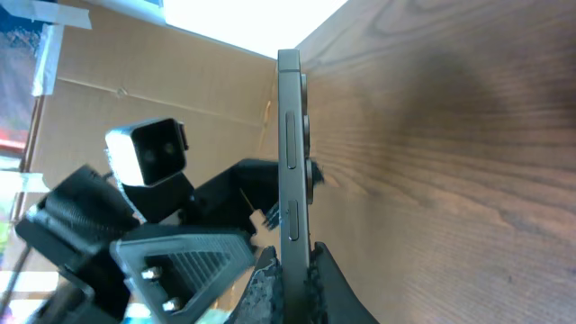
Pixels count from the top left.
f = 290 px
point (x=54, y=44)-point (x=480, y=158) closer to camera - Point (x=480, y=158)
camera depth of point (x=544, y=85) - 8 inches
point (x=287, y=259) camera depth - 3 inches
